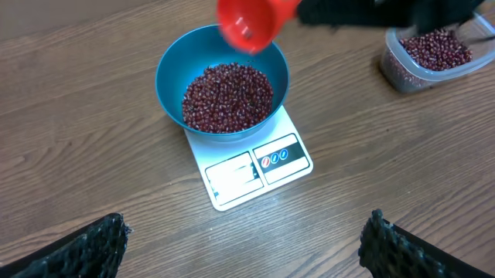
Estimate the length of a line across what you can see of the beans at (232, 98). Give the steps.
Physical size ≈ 12.6 cm
Opposite edges: (184, 98), (272, 98)
Size in pixels = 272 − 184 = 88 px
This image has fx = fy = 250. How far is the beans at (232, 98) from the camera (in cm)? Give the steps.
Depth = focal length × physical size ÷ size in pixels = 250 × 12.6 ÷ 88 = 35.8 cm
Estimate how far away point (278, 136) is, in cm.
36.9
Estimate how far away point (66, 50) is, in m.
0.46
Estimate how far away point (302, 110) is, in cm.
41.1
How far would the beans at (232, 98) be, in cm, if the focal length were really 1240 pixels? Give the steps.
Depth = focal length × physical size ÷ size in pixels = 1240 × 12.6 ÷ 88 = 177.5 cm
